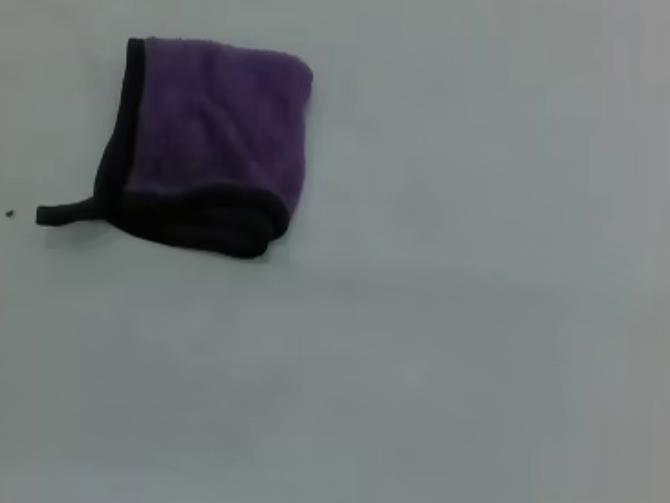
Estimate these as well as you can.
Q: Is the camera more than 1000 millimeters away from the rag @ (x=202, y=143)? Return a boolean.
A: false
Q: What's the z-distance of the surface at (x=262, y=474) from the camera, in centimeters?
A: approx. 50.0 centimeters
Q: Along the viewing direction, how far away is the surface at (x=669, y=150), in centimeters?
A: approx. 61.7 centimeters
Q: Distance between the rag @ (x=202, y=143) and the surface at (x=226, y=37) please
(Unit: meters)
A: approx. 0.096 meters
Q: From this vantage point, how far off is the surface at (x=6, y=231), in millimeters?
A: approx. 566 millimeters
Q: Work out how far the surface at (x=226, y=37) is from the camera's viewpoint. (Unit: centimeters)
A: approx. 64.9 centimeters
